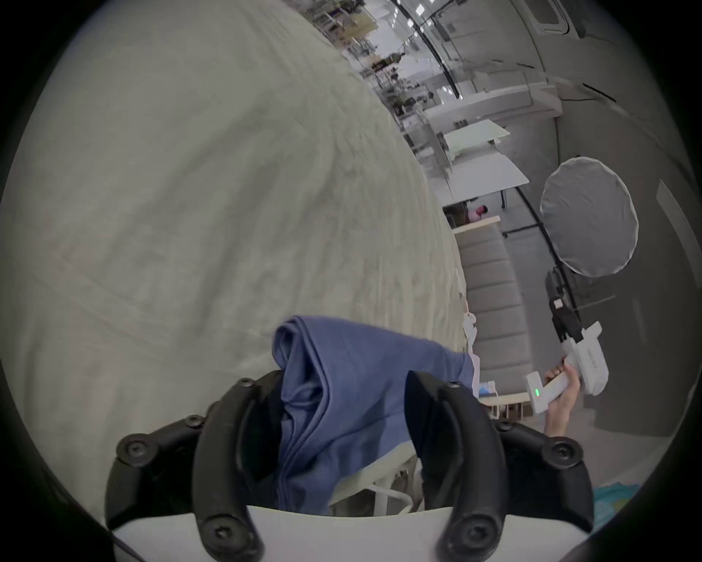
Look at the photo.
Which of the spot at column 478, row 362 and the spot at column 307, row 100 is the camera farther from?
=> The spot at column 478, row 362, it's more distant.
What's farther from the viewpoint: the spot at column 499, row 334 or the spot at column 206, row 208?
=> The spot at column 499, row 334 is further away.
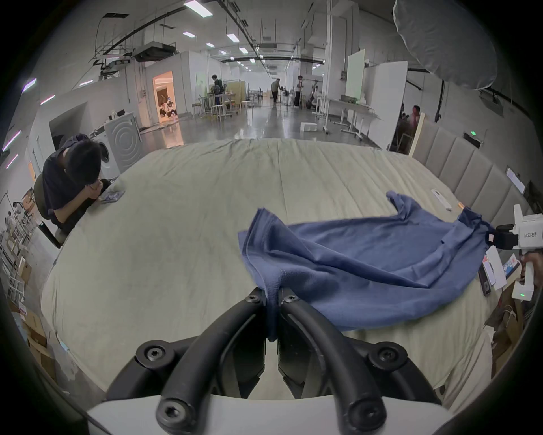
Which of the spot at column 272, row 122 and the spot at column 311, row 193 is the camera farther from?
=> The spot at column 272, row 122, it's more distant.
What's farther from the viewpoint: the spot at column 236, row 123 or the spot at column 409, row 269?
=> The spot at column 236, row 123 is further away.
